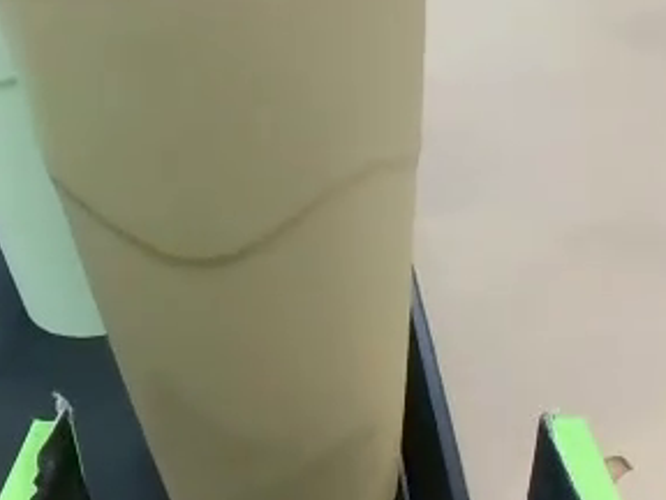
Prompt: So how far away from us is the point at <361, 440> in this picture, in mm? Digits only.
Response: 192

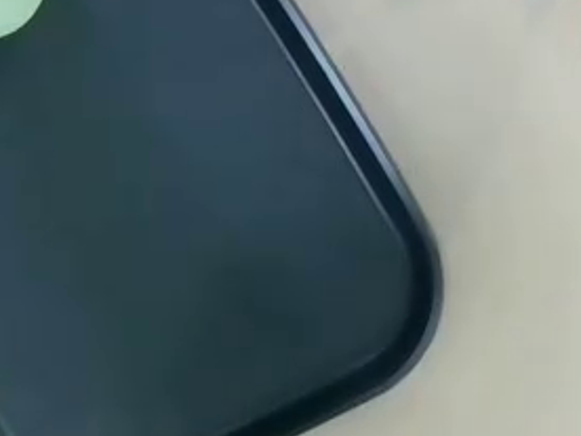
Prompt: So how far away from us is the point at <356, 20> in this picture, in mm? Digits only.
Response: 343

